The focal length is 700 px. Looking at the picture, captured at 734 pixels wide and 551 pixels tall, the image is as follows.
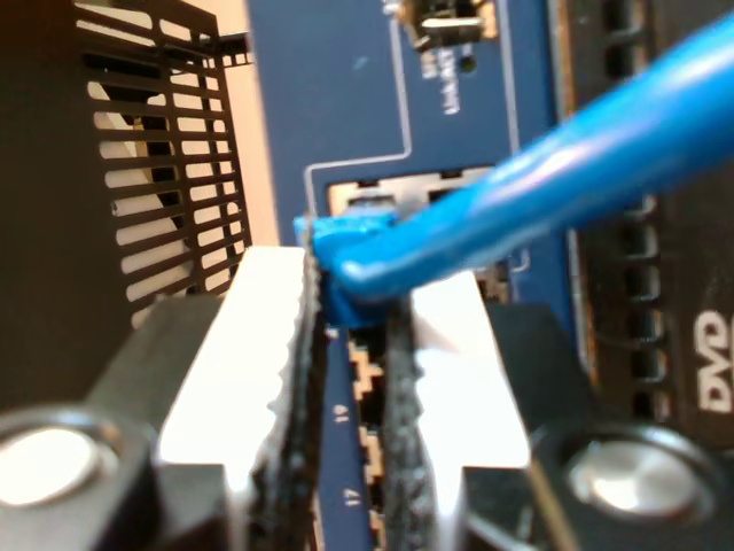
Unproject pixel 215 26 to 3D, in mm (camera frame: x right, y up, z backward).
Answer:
(-134, 206, -589)

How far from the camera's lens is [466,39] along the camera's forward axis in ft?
0.359

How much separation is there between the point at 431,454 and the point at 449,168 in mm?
58

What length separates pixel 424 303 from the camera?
9.5 centimetres

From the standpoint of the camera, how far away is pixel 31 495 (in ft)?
0.185

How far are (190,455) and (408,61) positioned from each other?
0.234 feet

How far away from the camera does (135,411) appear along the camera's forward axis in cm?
7.4

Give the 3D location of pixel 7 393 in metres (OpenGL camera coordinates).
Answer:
(-0.158, -0.051, -0.302)

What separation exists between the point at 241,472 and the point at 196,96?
0.526m

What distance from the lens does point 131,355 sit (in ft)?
0.272

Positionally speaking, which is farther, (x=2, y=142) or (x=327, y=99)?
(x=2, y=142)

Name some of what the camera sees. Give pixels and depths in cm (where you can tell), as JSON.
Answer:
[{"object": "port", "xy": [384, 189], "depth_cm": 11.6}, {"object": "blue switch panel", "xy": [334, 93], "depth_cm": 11.5}, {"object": "cable", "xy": [551, 172]}]

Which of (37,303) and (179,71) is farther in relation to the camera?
(179,71)

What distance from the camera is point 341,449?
133mm

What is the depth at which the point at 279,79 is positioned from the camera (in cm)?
11.6

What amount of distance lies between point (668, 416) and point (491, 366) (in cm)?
4.1

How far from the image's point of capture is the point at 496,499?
0.062 m
